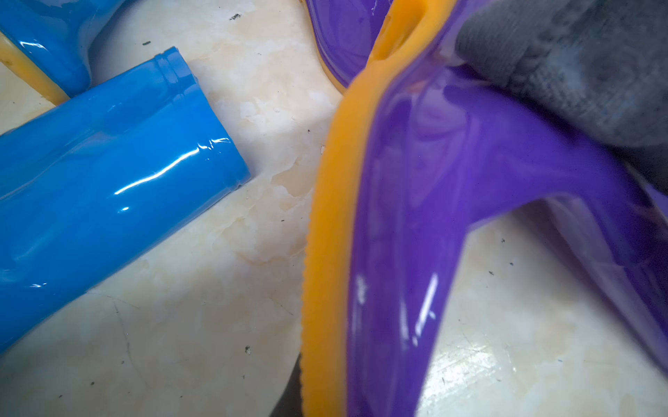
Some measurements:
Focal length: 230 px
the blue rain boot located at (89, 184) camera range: 131 mm
